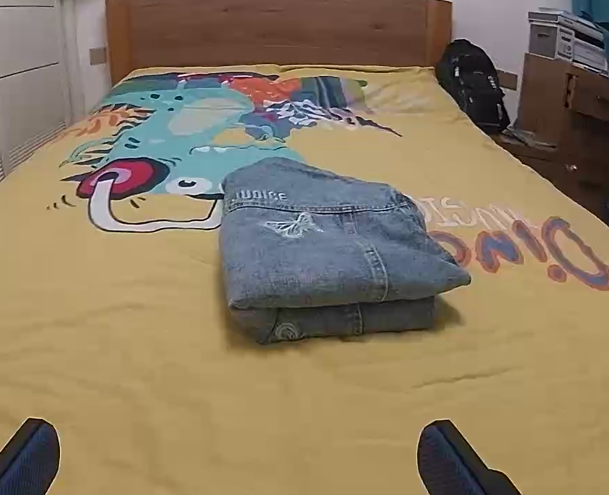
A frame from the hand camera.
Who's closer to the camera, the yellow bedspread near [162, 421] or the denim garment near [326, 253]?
the yellow bedspread
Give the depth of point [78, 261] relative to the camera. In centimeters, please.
about 51.7 cm
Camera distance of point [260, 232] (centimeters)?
about 46.6 cm
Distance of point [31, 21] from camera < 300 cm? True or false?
true
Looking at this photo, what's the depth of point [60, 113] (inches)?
about 67.9 in
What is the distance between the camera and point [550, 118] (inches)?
about 67.5 in
